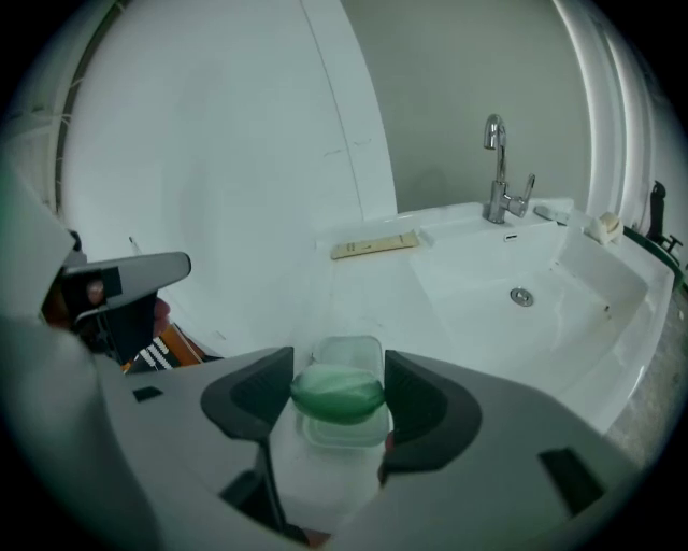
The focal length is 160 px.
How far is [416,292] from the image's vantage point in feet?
0.81

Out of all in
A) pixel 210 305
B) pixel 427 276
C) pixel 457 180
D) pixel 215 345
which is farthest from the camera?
pixel 215 345

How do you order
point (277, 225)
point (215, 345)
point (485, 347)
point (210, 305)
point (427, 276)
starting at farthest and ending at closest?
point (215, 345) → point (210, 305) → point (277, 225) → point (427, 276) → point (485, 347)

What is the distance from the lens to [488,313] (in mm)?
288

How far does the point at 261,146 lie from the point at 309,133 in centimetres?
12.7

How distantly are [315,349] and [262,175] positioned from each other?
1.419ft

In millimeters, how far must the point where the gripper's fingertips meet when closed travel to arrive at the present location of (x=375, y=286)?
193

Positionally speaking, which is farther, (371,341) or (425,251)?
(425,251)

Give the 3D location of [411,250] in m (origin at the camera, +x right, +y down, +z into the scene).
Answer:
(0.151, -0.052, 0.345)

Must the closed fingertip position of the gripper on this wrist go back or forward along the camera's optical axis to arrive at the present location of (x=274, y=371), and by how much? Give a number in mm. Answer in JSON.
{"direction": "back", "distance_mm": 38}

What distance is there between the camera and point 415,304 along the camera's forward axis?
22.9 cm

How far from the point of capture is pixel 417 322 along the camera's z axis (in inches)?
7.91

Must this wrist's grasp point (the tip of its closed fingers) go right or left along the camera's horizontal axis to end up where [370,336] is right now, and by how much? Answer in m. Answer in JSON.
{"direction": "right", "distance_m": 0.040}

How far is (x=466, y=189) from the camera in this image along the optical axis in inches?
20.21

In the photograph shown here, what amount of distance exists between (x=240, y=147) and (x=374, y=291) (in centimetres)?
48.9

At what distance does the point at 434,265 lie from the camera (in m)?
0.34

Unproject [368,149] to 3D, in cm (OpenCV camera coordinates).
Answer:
(5.7, -29.1, 32.3)

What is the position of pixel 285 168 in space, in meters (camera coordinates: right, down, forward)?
(-0.147, -0.266, 0.356)

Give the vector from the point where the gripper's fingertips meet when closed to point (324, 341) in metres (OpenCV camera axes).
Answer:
(-0.018, 0.034, 0.091)

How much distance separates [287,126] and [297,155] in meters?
0.08

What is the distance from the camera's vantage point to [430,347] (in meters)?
0.17

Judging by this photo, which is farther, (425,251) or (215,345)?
(215,345)

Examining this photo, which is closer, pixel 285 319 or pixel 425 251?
pixel 425 251

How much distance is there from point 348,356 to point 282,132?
1.581 ft

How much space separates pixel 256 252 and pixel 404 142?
62.6 centimetres

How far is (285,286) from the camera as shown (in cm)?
56.4

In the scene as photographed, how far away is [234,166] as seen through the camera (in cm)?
34.8
